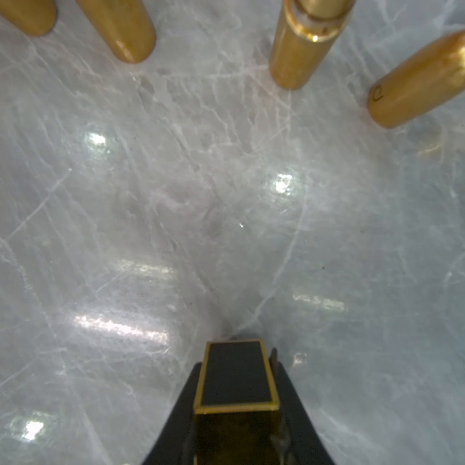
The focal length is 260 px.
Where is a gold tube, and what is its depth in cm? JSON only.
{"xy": [449, 63], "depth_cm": 7.6}
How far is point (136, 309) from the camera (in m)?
0.113
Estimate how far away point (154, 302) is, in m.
0.113
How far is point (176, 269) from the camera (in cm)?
11.2
